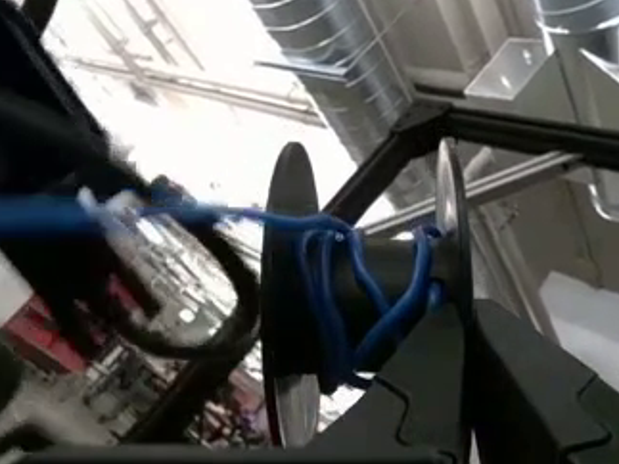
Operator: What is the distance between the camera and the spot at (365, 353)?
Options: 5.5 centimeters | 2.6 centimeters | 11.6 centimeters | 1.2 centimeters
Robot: 11.6 centimeters
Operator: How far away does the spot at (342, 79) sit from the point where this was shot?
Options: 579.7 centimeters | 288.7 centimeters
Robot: 288.7 centimeters
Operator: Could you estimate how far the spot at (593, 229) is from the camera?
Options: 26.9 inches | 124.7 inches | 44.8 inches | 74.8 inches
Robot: 124.7 inches
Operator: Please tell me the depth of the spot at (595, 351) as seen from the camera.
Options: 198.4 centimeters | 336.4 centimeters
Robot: 336.4 centimeters
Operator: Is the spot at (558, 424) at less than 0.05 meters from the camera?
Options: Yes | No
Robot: No
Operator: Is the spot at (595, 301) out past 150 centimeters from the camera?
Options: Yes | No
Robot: Yes
